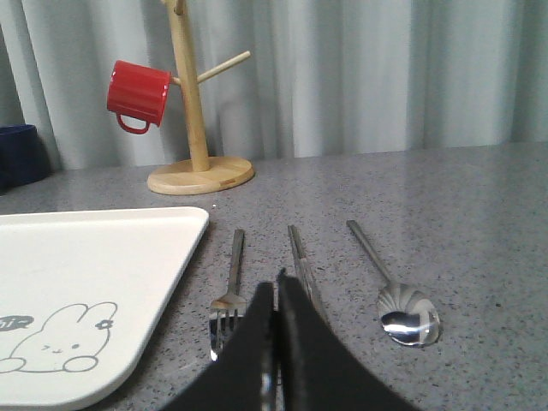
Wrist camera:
### If the fork at (230, 295) stays put, which way does the spoon at (401, 308) go to reach it, right or left? Answer in JSON.
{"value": "left"}

### If the gripper moves 210 millimeters straight forward, do its fingertips undershoot the position level with the fork at (230, 295)? Answer in JSON.
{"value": false}

